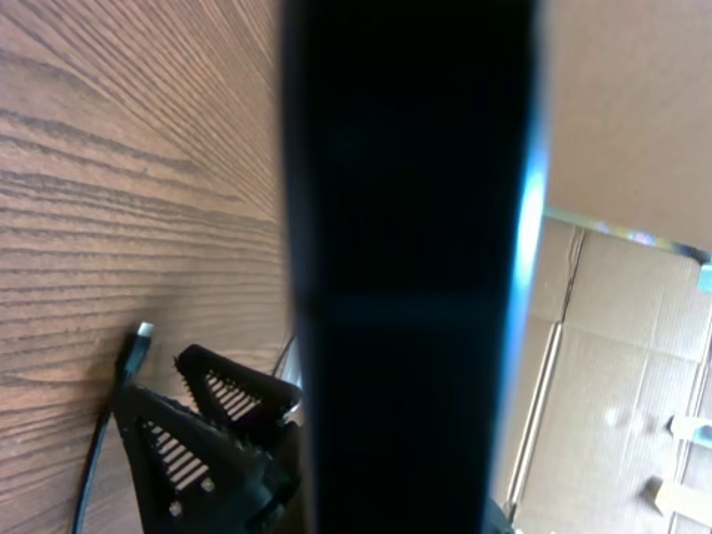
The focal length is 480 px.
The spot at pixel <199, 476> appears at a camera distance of 0.243 m.
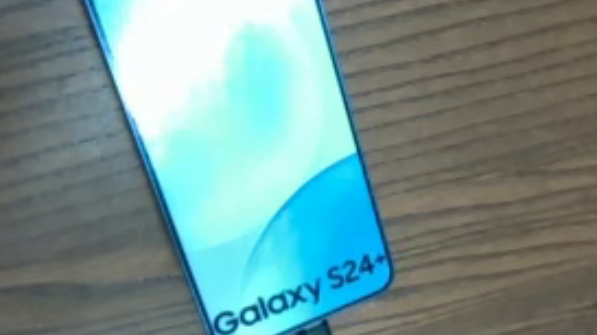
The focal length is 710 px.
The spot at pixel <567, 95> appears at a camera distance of 0.308 m.
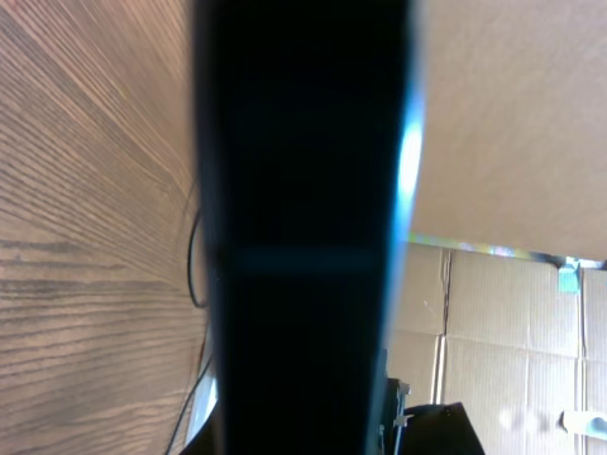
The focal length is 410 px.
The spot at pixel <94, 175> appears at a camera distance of 0.282 m.
